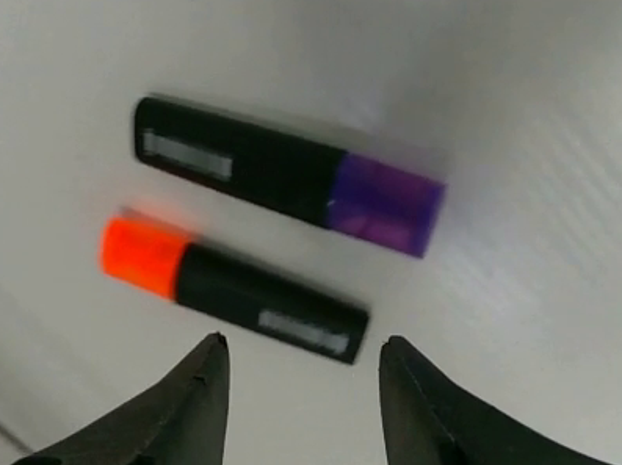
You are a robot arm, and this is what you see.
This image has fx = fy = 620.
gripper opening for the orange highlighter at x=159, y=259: 2cm
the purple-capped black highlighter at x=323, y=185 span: 10cm
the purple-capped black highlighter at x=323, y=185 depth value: 19cm
